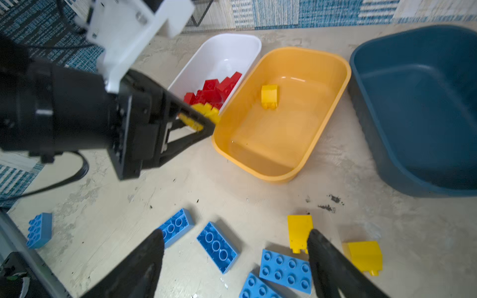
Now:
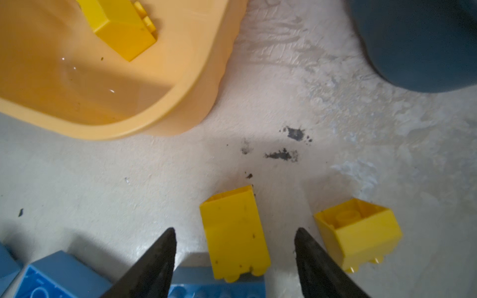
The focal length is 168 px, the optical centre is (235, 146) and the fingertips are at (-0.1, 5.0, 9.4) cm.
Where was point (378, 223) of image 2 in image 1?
[369, 246]
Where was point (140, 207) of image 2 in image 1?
[251, 214]
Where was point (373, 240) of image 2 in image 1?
[366, 253]
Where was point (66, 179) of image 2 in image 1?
[220, 192]
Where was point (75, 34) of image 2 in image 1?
[240, 128]
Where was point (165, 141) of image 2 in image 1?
[268, 186]
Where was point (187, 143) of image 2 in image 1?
[279, 190]
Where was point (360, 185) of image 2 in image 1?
[370, 235]
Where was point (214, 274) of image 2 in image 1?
[290, 245]
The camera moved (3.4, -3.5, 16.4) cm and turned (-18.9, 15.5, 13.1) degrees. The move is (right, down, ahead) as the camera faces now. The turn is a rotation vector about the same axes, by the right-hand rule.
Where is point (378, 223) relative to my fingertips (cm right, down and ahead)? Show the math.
Same point in image 1: (369, 246)
Lens distortion: small, but non-square pixels can throw off triangulation
Depth ≈ 8.8 cm
Right of the camera ≈ 7.5 cm
Down from the camera ≈ 3.8 cm
Offset = (right, down, depth) - fingertips = (7.5, 3.8, 8.8) - (-0.1, 5.0, 9.4) = (7.6, -1.2, -0.6) cm
Between the fingers? no
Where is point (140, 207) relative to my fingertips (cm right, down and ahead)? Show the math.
Same point in image 1: (251, 214)
Lens distortion: small
Corrected for the turn = (251, 214) rotated by (18.9, -15.5, -13.1) degrees = (214, 156)
Shift in x = 214 - 140 = 74 px
Pixels from centre = 214 - 235 = -21 px
Depth = (focal length · move right - pixels from centre · move ahead) / shift = (168 · 3.4 - (-21) · 16.4) / 74 = (571.2 - (-344.4)) / 74 = 915.6 / 74 = 12.4 cm
Right of the camera ≈ -7.0 cm
Down from the camera ≈ 4.2 cm
Offset = (right, down, depth) - fingertips = (-7.0, 4.2, 12.4) - (-0.1, 5.0, 9.4) = (-6.9, -0.8, 3.0) cm
Between the fingers? no
